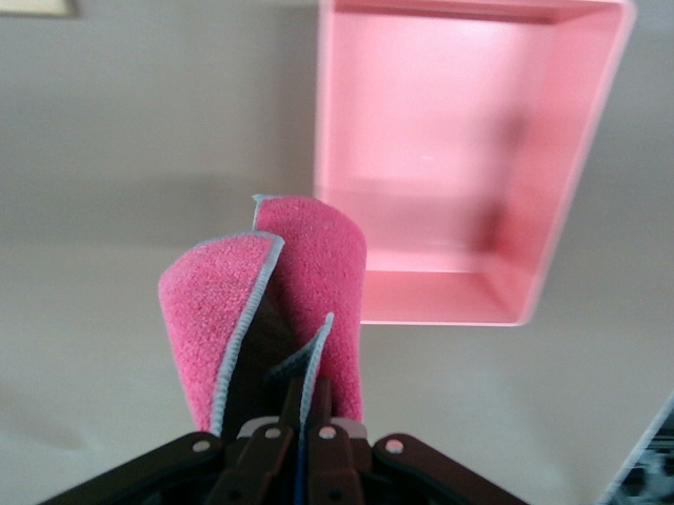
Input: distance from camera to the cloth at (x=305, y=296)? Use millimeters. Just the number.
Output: 182
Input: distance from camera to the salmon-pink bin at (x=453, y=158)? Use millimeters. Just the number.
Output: 469
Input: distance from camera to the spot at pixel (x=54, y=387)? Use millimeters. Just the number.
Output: 617
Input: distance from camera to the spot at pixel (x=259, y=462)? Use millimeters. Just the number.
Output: 101
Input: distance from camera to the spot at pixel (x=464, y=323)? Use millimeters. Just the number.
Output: 461
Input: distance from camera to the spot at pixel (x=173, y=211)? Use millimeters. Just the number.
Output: 488
